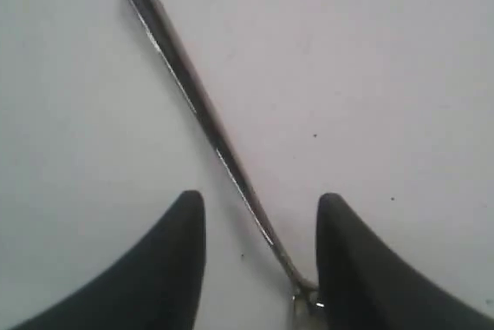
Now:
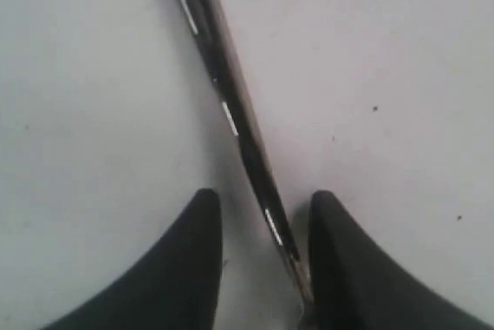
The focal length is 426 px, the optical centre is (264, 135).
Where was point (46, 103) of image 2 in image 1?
[122, 184]
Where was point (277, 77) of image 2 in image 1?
[256, 140]
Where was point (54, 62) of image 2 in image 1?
[124, 159]
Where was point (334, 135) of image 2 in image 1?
[301, 170]
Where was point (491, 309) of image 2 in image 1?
[453, 277]
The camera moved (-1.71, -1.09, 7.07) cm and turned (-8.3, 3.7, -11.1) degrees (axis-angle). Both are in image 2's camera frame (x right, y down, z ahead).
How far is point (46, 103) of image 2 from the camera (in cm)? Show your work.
In image 1: (122, 184)
Lens distortion: small
With the camera's turn undone = (122, 184) rotated by (8.3, -3.7, 11.1) degrees = (90, 91)
Disparity in x = 90 - 46 = 44 px
Pixels from centre = 90 - 264 = -174 px
Depth = (focal length * move right - pixels from centre * move ahead) / disparity = (426 * (-1.71) - (-174) * 7.07) / 44 = (-728.46 - (-1230.18)) / 44 = 501.72 / 44 = 11.4 cm
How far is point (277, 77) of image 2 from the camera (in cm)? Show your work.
In image 1: (256, 140)
Lens distortion: small
With the camera's turn undone = (256, 140) rotated by (8.3, -3.7, 11.1) degrees = (234, 74)
Disparity in x = 234 - 277 = -43 px
Pixels from centre = 234 - 264 = -30 px
Depth = (focal length * move right - pixels from centre * move ahead) / disparity = (426 * (-1.71) - (-30) * 7.07) / (-43) = (-728.46 - (-212.1)) / (-43) = -516.36 / (-43) = 12.0 cm
